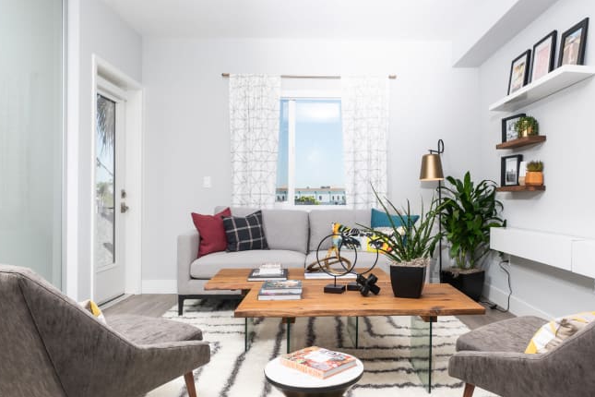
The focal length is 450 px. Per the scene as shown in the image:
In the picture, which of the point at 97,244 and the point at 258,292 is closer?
the point at 258,292

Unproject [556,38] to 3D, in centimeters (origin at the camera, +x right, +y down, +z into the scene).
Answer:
(184, -113, 311)

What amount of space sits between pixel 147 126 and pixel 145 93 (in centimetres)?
34

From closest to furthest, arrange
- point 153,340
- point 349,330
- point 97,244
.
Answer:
1. point 153,340
2. point 349,330
3. point 97,244

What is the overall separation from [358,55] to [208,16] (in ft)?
4.94

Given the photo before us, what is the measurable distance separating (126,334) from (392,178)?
3.40 meters

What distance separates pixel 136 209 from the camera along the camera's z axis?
4777 millimetres

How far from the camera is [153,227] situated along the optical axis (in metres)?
4.82

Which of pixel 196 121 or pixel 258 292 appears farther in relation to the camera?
pixel 196 121

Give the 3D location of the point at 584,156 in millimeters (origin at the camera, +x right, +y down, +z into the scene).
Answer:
(1839, -270, 2737)

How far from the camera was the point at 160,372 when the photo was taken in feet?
5.21

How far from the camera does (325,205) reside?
480 centimetres

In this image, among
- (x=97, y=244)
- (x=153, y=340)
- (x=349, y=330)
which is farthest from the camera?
(x=97, y=244)

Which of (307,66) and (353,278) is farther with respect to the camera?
(307,66)

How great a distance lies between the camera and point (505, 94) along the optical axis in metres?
3.98

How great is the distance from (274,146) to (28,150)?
221 centimetres

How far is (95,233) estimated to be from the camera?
4.00 m

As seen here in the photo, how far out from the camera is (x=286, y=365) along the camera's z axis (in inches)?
58.7

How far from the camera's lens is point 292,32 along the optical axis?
15.3 feet

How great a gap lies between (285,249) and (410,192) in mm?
1481

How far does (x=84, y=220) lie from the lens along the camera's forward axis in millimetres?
3676

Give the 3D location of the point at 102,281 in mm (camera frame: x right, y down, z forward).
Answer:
(-1750, 766, 4277)

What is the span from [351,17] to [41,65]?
8.17ft
